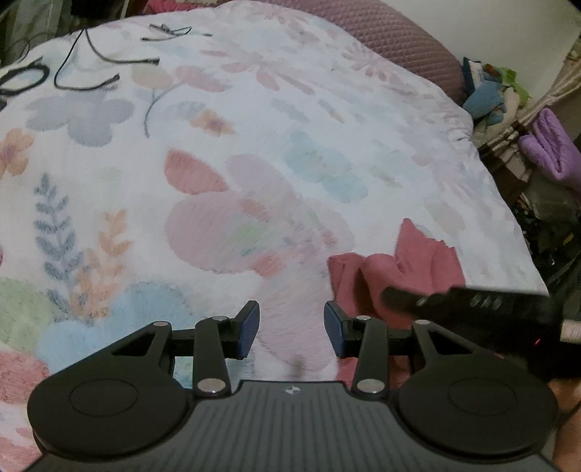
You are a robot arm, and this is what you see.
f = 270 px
[INFO] extra depth of the spot at <454, 70> over the spot at <96, 273>: 125.5cm
[INFO] the spot at <247, 246> depth: 23.5cm
[INFO] the spot at <438, 194> to the spot at <259, 163> dist: 49.3cm
[INFO] closer one (the spot at <259, 163>, the spot at <364, 152>): the spot at <259, 163>
[INFO] the spot at <438, 194> distance from viewpoint: 59.9cm
[INFO] lens-to-spot at <349, 73> distance: 106.7cm
